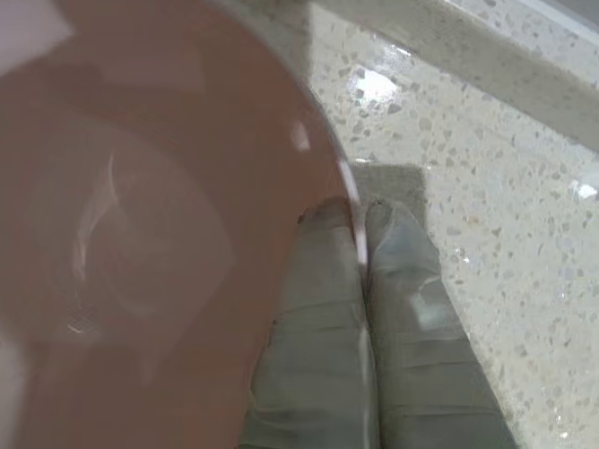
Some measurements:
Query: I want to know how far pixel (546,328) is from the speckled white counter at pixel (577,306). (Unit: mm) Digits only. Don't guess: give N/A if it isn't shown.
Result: 16
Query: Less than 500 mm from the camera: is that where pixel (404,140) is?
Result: Yes.
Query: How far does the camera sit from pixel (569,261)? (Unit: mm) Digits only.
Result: 235
